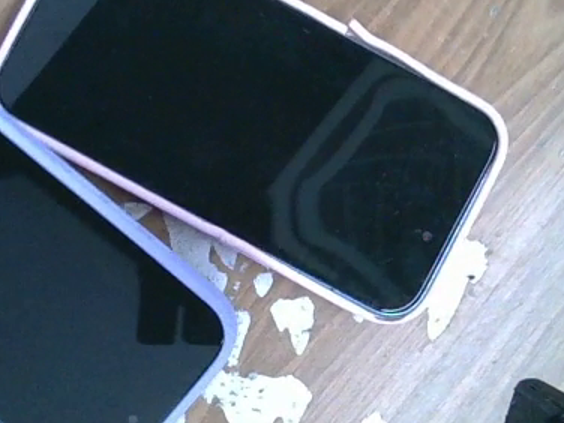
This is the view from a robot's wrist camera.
From the wrist camera view, how far is the pale phone case near (353, 30) from the fingertips? Reply in plain English.
=> Distance is 12.9 cm.
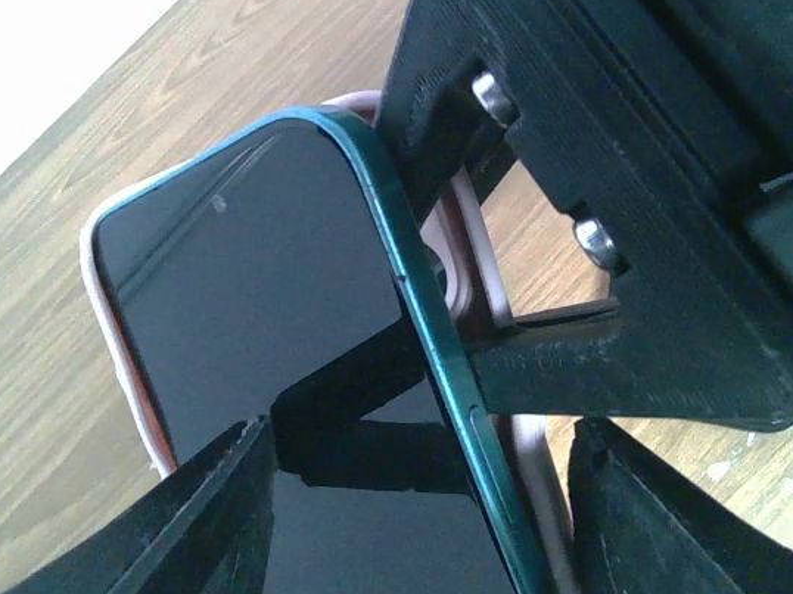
From the wrist camera view, how far is the phone near (291, 208) from the fingertips? Reply in plain English.
=> Distance is 4.6 cm.
